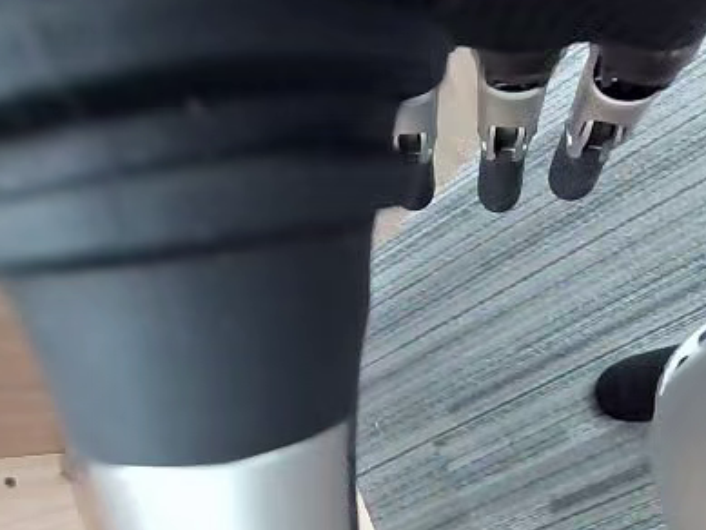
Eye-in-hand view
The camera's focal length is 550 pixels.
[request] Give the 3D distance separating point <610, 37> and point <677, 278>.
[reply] Around 55.2 cm
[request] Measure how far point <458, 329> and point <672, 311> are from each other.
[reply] Around 23.4 cm
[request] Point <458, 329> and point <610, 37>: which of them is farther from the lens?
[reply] Point <458, 329>
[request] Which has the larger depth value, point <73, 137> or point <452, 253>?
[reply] Point <452, 253>
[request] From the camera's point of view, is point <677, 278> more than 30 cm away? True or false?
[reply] True
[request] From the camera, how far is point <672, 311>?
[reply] Around 53.9 cm
